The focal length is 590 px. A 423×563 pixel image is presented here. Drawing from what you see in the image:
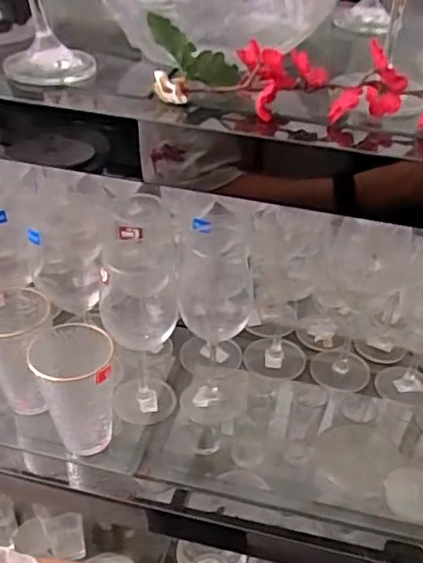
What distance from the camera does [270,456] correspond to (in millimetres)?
1017

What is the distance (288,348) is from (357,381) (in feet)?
0.321

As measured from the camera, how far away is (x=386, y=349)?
0.773 metres

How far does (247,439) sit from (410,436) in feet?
0.959

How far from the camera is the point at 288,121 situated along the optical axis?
1.576 ft

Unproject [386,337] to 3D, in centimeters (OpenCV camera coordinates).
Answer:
(23.2, 7.7, 78.2)

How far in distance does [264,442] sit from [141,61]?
0.688 meters

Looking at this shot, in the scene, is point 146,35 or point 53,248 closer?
point 146,35

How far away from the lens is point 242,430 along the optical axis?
1108mm

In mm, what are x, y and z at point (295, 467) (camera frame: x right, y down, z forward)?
(145, 322, 982)

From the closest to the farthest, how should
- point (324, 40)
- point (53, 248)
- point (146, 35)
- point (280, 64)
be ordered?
1. point (280, 64)
2. point (146, 35)
3. point (324, 40)
4. point (53, 248)

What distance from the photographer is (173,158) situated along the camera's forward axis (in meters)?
0.704

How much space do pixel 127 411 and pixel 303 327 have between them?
0.272m

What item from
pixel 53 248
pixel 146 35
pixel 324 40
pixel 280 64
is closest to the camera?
pixel 280 64

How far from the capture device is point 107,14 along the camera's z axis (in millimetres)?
531

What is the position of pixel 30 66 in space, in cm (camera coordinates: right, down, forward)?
(-14.2, -16.3, 50.6)

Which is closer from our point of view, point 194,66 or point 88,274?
point 194,66

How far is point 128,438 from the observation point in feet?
2.169

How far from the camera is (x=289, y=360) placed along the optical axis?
0.757 m

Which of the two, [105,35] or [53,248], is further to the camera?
[53,248]

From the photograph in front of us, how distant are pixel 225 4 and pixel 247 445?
2.359 ft

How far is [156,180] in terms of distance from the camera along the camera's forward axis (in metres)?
0.718

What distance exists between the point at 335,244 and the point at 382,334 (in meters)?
0.135
